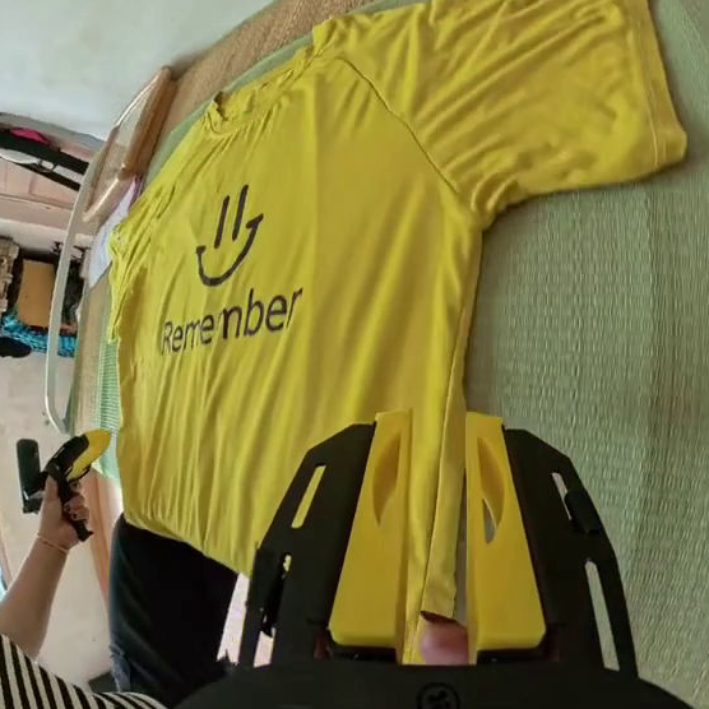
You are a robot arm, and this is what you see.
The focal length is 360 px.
How much more distant from the viewpoint is the spot at (x=158, y=649) than the spot at (x=267, y=503)?
Answer:
7.6 cm.
From the camera's point of view, which is nearer: the spot at (x=309, y=123) or the spot at (x=482, y=344)?
Answer:
The spot at (x=482, y=344).
Out of the spot at (x=533, y=330) and the spot at (x=389, y=273), which is closer in?
Answer:
The spot at (x=533, y=330).
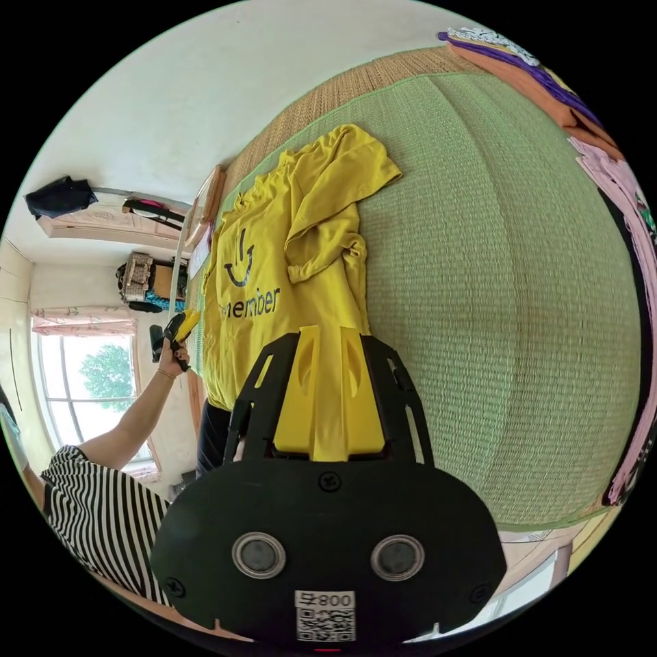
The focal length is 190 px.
How much more distant from the viewpoint is the spot at (x=302, y=227) than the spot at (x=488, y=410)?
Answer:
13.8 cm.
From the camera's point of view, which is nearer: the spot at (x=209, y=233) or the spot at (x=357, y=283)?
Answer:
The spot at (x=357, y=283).
Out of the spot at (x=189, y=428) and the spot at (x=482, y=396), which is closer in?
Answer:
The spot at (x=482, y=396).
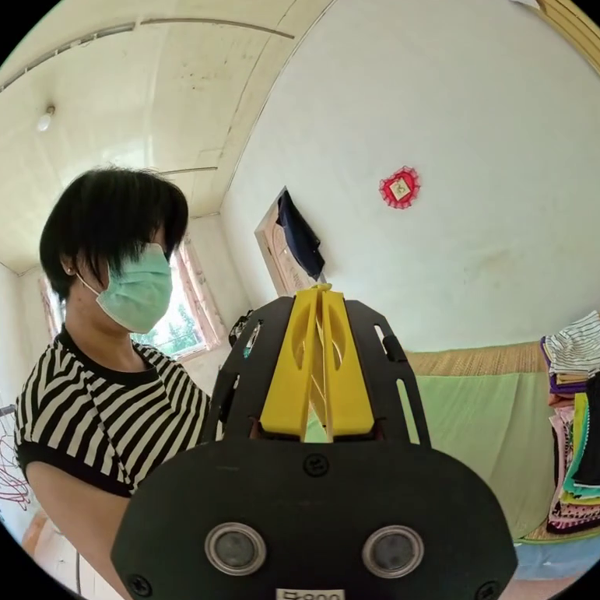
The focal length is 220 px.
How much more distant from the viewpoint is the spot at (x=316, y=223) than the spot at (x=317, y=100)?
Answer:
79.8 cm.
From the camera's point of view, which is nearer: the spot at (x=452, y=372) or the spot at (x=345, y=285)?
Answer:
The spot at (x=452, y=372).
Out of the spot at (x=398, y=311) and the spot at (x=282, y=266), which is closer in?
Answer:
The spot at (x=398, y=311).
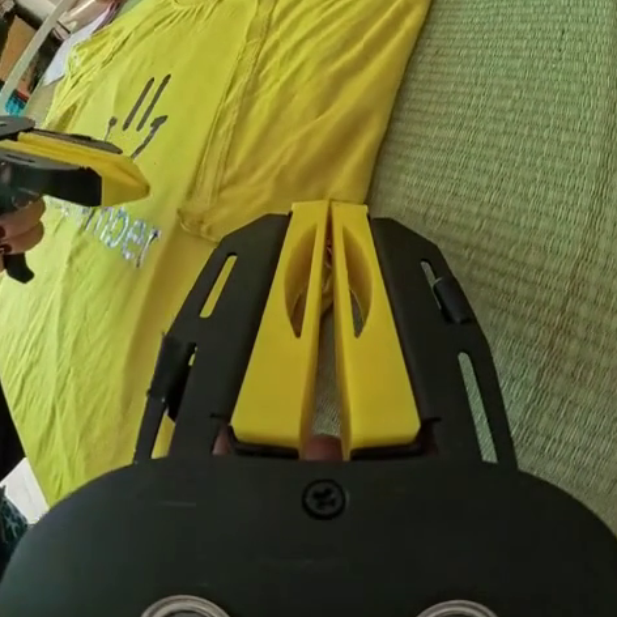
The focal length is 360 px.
How much more distant from the viewpoint is the spot at (x=341, y=34) than the spot at (x=600, y=212)?
Answer:
10.1 cm.
From the camera's point of view, which is nearer: the spot at (x=522, y=337) or the spot at (x=182, y=60)?
Answer:
The spot at (x=522, y=337).
Out of the spot at (x=501, y=494) and the spot at (x=77, y=471), which is closer in?
Answer:
The spot at (x=501, y=494).
